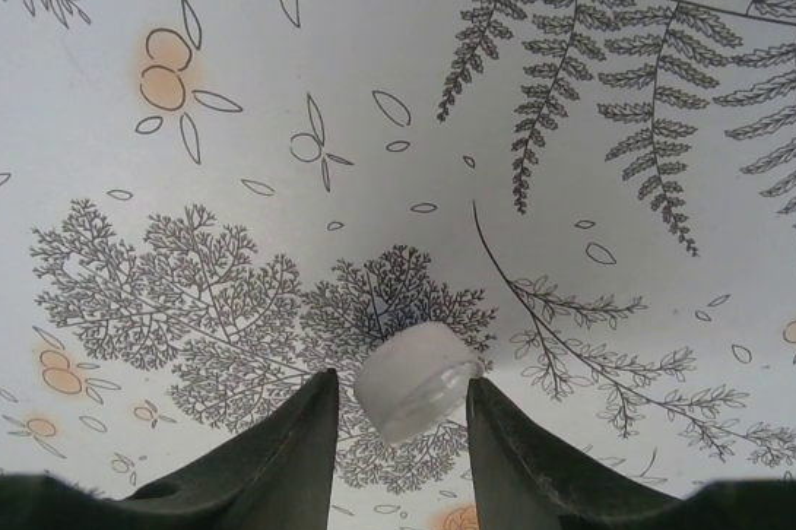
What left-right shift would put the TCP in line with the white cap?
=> right: 0.4 centimeters
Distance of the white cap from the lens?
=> 13.2 centimeters
